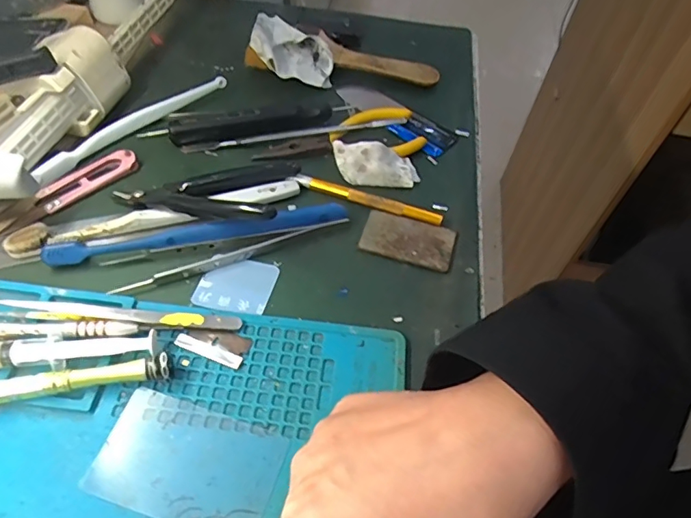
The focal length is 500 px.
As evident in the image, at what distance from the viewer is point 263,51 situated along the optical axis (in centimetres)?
41.9

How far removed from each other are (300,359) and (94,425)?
0.359 feet

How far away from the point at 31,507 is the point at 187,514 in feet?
0.23

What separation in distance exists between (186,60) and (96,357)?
296 mm

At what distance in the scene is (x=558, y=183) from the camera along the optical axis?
107.5 centimetres

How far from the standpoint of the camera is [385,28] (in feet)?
1.64

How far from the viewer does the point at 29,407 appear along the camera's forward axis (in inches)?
9.93

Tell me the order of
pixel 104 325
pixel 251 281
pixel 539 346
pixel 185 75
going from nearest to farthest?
pixel 539 346 → pixel 104 325 → pixel 251 281 → pixel 185 75

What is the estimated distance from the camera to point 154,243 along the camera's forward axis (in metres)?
0.31

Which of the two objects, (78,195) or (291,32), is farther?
(291,32)

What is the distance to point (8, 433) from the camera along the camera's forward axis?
24.5 cm

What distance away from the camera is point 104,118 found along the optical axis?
14.97 inches

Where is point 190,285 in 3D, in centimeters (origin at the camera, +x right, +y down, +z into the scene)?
(-9.6, 1.6, 31.0)

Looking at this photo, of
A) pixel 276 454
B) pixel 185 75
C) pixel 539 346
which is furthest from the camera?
pixel 185 75

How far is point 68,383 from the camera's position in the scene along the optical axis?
24.8cm

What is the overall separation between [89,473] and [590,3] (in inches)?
43.42

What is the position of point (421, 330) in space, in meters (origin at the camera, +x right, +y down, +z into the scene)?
(0.045, 0.043, 0.299)

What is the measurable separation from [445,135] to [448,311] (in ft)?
0.55

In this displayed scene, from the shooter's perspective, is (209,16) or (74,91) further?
(209,16)

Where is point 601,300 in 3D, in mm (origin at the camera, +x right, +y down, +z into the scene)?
(107, 18, 211)

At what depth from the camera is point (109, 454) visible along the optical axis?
0.791 feet

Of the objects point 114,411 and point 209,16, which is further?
point 209,16

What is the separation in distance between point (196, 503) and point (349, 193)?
0.712 ft
